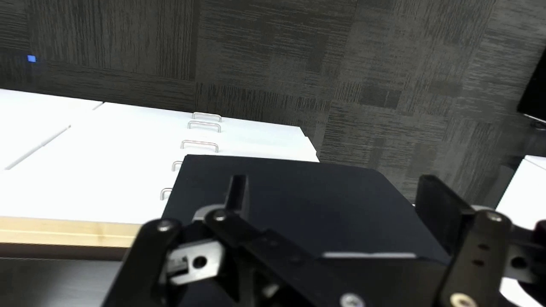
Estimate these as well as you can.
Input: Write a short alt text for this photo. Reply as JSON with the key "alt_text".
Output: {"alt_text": "Wrist camera view of a black gripper in front of a flat black panel, with white furniture and dark patterned flooring behind."}
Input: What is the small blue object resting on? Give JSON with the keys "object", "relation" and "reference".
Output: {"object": "small blue object", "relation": "on", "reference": "dark patterned floor"}
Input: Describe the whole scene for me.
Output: A black robot gripper with visible screws reaches in from the bottom of the view, in front of a flat black panel with rounded corners. Behind it is a white piece of furniture with several metal handles and a light wood-coloured edge. The floor is dark grey with a patterned texture, and a small blue object lies on it.
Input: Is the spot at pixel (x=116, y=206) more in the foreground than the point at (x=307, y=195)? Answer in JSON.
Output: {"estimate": false}
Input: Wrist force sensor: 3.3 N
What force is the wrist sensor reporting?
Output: The wrist sensor is reporting a force of 3.3 N.
